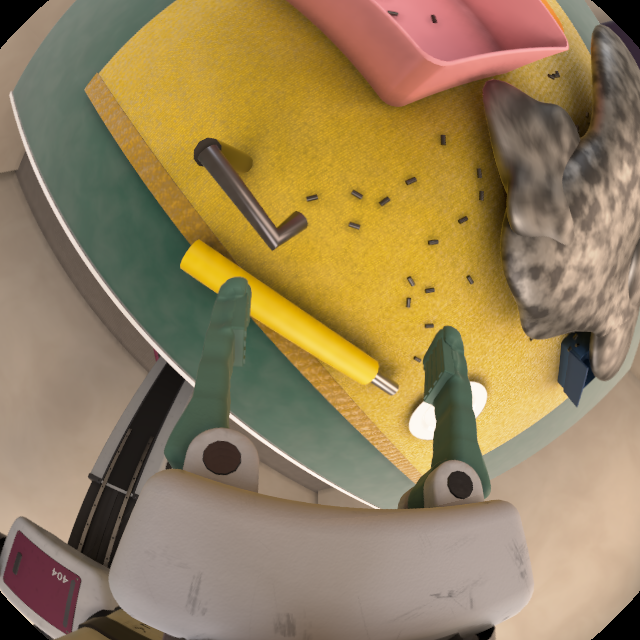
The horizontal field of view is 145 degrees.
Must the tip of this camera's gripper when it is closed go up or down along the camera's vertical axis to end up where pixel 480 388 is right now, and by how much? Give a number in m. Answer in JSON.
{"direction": "down", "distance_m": 0.110}

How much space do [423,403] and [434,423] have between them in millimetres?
80

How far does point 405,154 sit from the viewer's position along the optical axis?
0.205 metres

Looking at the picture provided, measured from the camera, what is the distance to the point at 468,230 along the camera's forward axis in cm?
24.1

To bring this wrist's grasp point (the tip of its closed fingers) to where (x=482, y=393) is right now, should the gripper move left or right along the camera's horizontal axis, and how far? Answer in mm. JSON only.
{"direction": "right", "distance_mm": 261}

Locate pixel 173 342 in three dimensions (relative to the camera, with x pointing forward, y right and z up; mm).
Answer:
(324, -213, -33)

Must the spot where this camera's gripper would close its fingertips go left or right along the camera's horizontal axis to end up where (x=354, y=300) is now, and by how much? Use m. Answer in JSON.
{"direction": "right", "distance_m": 0.026}

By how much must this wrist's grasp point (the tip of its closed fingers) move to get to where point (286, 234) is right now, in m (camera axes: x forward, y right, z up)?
(0.026, -0.036, 0.059)

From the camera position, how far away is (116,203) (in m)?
0.224

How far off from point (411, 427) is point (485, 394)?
142 millimetres

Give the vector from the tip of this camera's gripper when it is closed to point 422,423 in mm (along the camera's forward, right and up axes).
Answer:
(249, 162, -175)

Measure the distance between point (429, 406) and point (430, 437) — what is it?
9.7 cm

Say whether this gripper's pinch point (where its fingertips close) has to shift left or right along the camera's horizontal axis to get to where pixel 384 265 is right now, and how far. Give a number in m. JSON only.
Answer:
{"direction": "right", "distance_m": 0.057}

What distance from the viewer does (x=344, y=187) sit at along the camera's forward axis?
0.224 metres

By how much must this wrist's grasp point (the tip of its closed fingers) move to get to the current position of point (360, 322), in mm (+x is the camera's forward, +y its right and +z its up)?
(162, 35, -1)

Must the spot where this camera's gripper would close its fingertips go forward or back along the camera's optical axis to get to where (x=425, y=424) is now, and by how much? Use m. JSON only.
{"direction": "forward", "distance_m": 0.255}

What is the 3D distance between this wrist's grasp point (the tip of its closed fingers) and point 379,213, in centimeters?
15.7

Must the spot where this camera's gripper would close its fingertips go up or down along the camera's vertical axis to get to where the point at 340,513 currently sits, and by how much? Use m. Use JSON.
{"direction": "down", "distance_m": 0.033}

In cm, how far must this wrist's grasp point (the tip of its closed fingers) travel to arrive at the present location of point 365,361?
16.7

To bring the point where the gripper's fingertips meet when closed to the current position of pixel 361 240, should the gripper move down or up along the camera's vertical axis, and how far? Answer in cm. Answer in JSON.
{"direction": "up", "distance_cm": 8.4}
